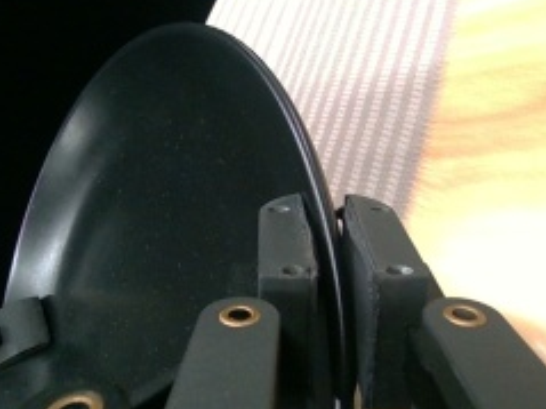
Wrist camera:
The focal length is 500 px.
Distance of the point at (x=490, y=275) from the lens? Round it.

7 inches

Quick one: depth of the plate seen at (x=165, y=231)? Round it.

7 inches

Quick one: the point at (x=44, y=291) or the point at (x=156, y=151), which is farther out from the camera?

the point at (x=44, y=291)

Estimate how far from the lens the point at (x=218, y=55) is. Round it.

6 inches

How far back from the lens is the point at (x=140, y=343)? Round it.

7 inches

How far away does the point at (x=336, y=67) sit from the point where this was shot? Round it.

13 inches

what depth is the point at (x=375, y=17) at
Round it.

12 inches

